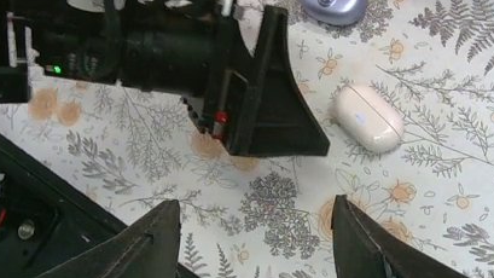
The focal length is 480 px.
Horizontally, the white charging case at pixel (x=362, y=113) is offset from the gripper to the right.
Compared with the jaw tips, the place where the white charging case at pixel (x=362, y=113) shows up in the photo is higher.
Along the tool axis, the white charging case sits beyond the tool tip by 0.21 m.
